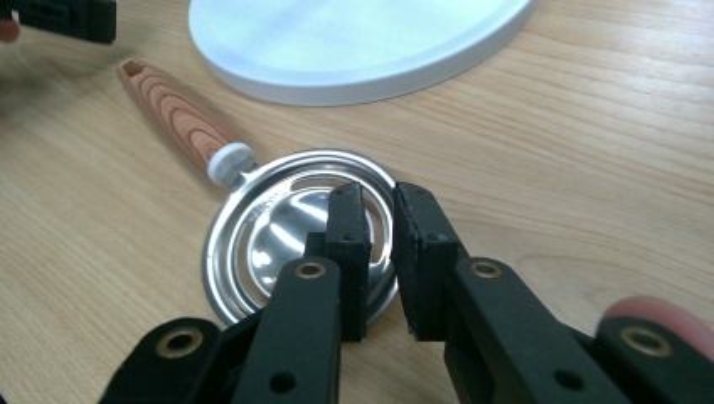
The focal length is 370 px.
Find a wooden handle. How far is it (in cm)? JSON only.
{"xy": [192, 127], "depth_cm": 15.9}
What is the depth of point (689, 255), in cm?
11.0
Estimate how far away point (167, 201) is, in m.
0.159
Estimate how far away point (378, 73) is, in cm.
16.1
